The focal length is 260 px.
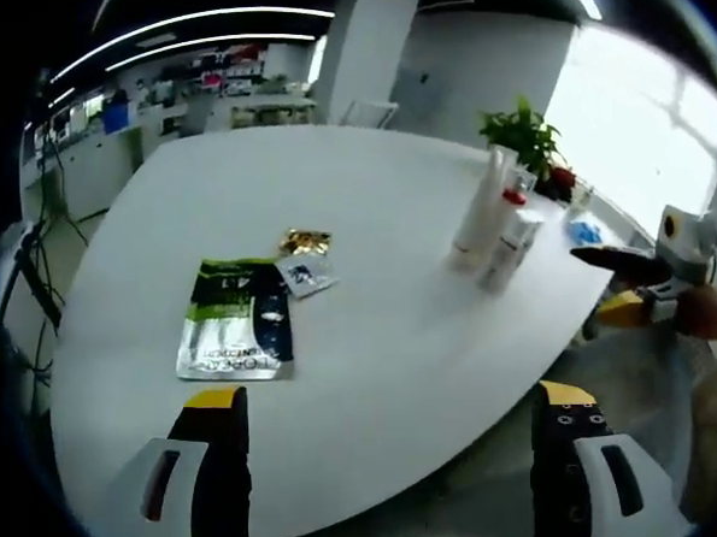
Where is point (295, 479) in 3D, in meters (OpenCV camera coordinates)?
(-0.050, 0.151, 0.134)

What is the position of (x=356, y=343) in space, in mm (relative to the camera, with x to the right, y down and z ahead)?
(-3, 72, 237)

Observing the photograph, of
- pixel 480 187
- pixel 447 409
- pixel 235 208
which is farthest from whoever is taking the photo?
pixel 235 208

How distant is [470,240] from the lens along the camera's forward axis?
1.053ft

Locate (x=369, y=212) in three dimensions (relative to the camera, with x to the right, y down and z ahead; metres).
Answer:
(0.018, -0.097, 0.437)

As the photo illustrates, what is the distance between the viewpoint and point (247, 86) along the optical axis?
11.106 ft

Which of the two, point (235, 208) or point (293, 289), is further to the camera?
point (235, 208)

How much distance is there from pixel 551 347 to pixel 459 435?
7.76 inches

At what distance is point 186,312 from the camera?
0.224 metres

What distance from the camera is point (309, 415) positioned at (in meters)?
0.176

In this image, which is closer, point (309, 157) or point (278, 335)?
point (278, 335)

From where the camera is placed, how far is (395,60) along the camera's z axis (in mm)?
2060

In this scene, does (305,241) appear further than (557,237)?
No

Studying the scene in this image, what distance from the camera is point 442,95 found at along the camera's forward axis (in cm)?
230.1

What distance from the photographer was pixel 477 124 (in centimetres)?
212.4

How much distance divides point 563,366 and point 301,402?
0.312 meters

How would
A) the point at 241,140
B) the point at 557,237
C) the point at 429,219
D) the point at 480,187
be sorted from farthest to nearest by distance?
the point at 241,140 → the point at 557,237 → the point at 429,219 → the point at 480,187

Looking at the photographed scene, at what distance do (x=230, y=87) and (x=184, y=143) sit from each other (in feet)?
13.432

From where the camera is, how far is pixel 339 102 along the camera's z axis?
2234mm

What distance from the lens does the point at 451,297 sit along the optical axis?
30.5 cm

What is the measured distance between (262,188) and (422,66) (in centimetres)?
311.4

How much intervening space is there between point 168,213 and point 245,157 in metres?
0.304

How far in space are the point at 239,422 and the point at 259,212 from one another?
363mm
